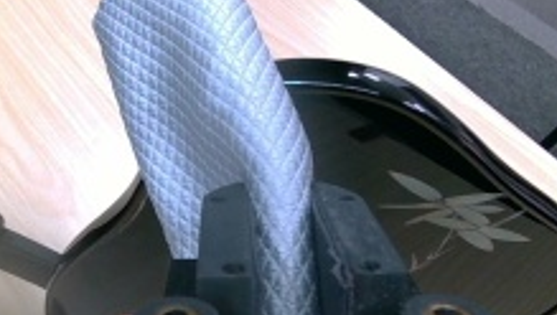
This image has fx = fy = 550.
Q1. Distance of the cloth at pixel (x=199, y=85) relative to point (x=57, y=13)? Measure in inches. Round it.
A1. 17 inches

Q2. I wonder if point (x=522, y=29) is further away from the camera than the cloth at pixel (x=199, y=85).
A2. yep

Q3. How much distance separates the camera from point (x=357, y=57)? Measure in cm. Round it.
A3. 52 centimeters

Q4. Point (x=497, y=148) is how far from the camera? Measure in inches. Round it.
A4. 19 inches

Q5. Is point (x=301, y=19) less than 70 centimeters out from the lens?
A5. yep

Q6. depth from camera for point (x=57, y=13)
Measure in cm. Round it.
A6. 48 centimeters

